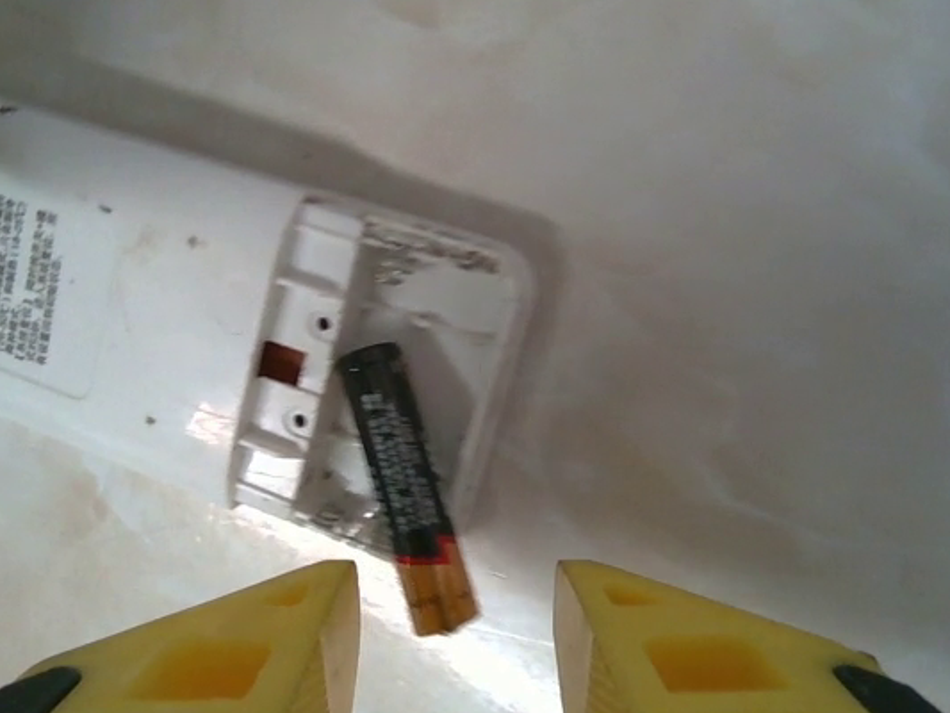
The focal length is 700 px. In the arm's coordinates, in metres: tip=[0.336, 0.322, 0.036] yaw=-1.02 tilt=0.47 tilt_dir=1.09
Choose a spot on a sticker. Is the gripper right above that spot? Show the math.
Sticker: pixel (0, 278)
Where the gripper would land: (496, 529)
Error right in the picture ≈ -0.082 m
Error up in the picture ≈ 0.043 m
Picture right, in the arm's axes = (cos(yaw), sin(yaw)) = (cos(-1.02), sin(-1.02)) = (0.523, -0.852)
Picture up, in the arm's axes = (-sin(yaw), cos(yaw)) = (0.852, 0.523)
Move = error right × picture right + error up × picture up = -0.082 × (0.523, -0.852) + 0.043 × (0.852, 0.523) = (-0.006, 0.092) m
Target = tip + move = (0.336, 0.322) + (-0.006, 0.092) = (0.330, 0.414) m
Length of the move = √((-0.006)² + 0.092²) = 0.092 m
Lined up (within 0.02 m)? 0.092 ≥ 0.02, so no
